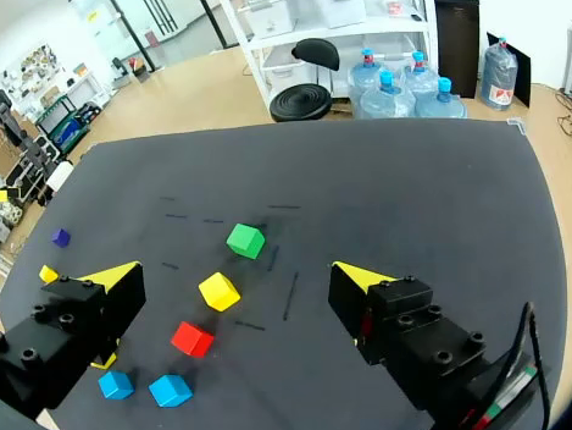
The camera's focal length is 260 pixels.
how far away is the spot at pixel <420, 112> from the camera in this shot 92.7 cm
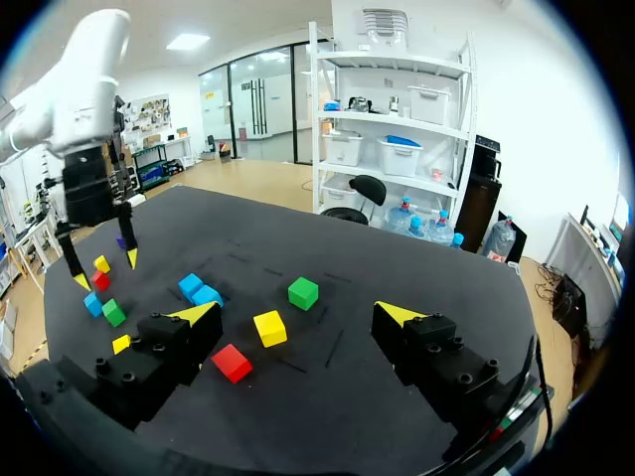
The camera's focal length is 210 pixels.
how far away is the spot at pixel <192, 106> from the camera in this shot 324.0 cm
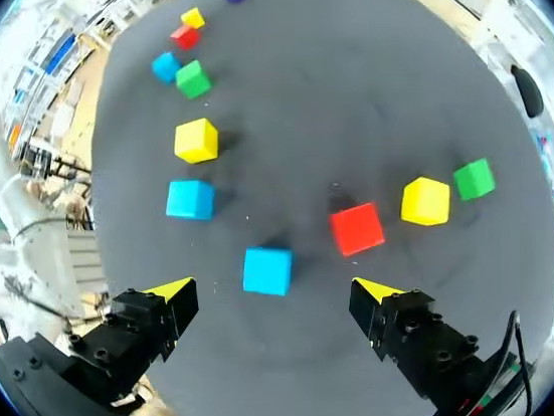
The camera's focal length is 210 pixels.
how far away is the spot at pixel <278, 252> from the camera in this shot 14.4 cm
